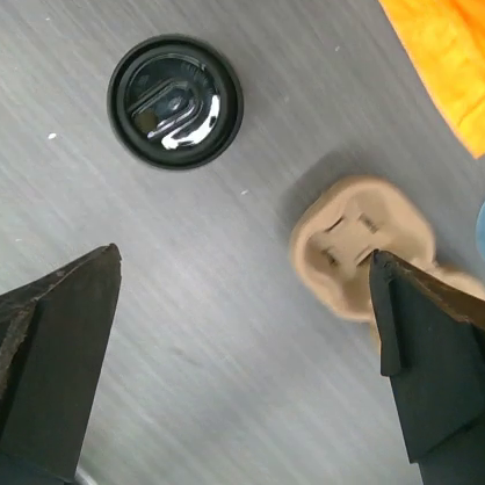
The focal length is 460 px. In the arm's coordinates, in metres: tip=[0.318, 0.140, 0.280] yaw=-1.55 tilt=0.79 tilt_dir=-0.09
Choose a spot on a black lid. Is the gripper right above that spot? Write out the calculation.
Black lid: pixel (175, 105)
Where the gripper would land: (217, 199)
Offset right in the image ~ -0.030 m
Offset up in the image ~ 0.069 m
Image right, in the arm's axes = (cos(yaw), sin(yaw)) = (cos(-1.55), sin(-1.55)) = (0.021, -1.000)
Image up, in the arm's axes = (-sin(yaw), cos(yaw)) = (1.000, 0.021)
Move = offset right * image right + offset up * image up = -0.030 * (0.021, -1.000) + 0.069 * (1.000, 0.021) = (0.068, 0.031) m
Goal = tip + move = (0.318, 0.140) + (0.068, 0.031) = (0.386, 0.171) m
Length of the move = sqrt(0.068**2 + 0.031**2) = 0.075 m
Lined up (within 0.02 m)? 0.075 >= 0.02, so no
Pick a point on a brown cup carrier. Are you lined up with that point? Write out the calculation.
Brown cup carrier: pixel (363, 215)
Where the gripper would land: (217, 199)
Offset right in the image ~ 0.129 m
Offset up in the image ~ -0.013 m
Image right, in the arm's axes = (cos(yaw), sin(yaw)) = (cos(-1.55), sin(-1.55)) = (0.021, -1.000)
Image up, in the arm's axes = (-sin(yaw), cos(yaw)) = (1.000, 0.021)
Move = offset right * image right + offset up * image up = 0.129 * (0.021, -1.000) + (-0.013) * (1.000, 0.021) = (-0.010, -0.129) m
Goal = tip + move = (0.318, 0.140) + (-0.010, -0.129) = (0.308, 0.011) m
Length of the move = sqrt((-0.010)**2 + (-0.129)**2) = 0.129 m
Lined up (within 0.02 m)? 0.129 >= 0.02, so no
